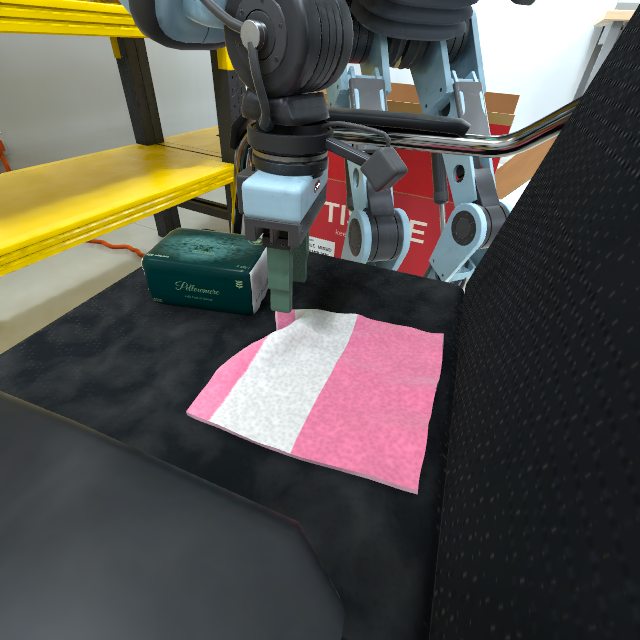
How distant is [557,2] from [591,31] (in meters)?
0.28

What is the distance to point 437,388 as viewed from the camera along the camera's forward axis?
350 mm

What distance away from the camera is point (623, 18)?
1.77m

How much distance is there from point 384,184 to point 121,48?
1368 mm

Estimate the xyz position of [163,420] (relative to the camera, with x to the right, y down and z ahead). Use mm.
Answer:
(-132, 85, 306)

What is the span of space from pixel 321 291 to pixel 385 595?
1.079ft

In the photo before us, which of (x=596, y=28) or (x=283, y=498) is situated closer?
(x=283, y=498)

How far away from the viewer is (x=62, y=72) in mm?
1662

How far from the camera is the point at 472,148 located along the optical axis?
1.398ft

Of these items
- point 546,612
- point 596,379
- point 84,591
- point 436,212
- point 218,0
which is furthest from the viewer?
point 436,212

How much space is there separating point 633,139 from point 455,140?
0.24 metres

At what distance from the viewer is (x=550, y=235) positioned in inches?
10.84

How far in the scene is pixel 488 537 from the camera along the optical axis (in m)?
0.18

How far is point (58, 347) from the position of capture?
36.8cm

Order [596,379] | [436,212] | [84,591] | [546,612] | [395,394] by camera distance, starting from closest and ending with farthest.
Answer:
[84,591]
[546,612]
[596,379]
[395,394]
[436,212]

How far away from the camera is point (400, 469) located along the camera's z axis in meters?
0.28

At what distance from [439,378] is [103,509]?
1.104 feet

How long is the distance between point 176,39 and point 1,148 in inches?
71.06

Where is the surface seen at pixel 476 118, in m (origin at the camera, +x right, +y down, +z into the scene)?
(0.296, -0.381, 0.684)

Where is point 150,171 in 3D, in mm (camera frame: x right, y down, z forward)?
(-516, -452, 1100)

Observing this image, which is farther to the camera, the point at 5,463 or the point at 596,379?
the point at 596,379

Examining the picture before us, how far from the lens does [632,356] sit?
141mm

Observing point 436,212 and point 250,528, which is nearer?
point 250,528
